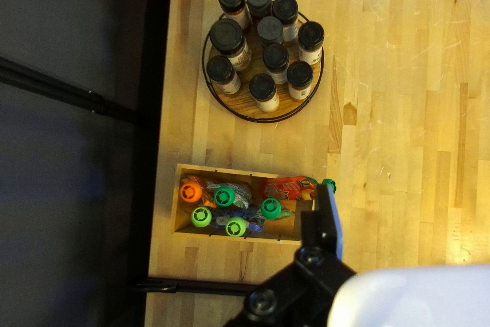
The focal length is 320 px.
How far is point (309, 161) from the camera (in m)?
0.672
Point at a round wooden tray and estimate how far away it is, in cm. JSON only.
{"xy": [239, 104], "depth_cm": 65.0}
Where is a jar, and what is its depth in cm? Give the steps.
Location: (226, 36)
Endpoints: (218, 20), (243, 69)
Span in the image = sqrt((243 - 218)^2 + (69 - 20)^2) = 55 px
Real span ≈ 9.1 cm
Depth = focal length * real span / span in the image = 320 * 9.1 / 55 = 52.9 cm
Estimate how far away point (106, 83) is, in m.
0.757
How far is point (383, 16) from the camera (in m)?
0.677
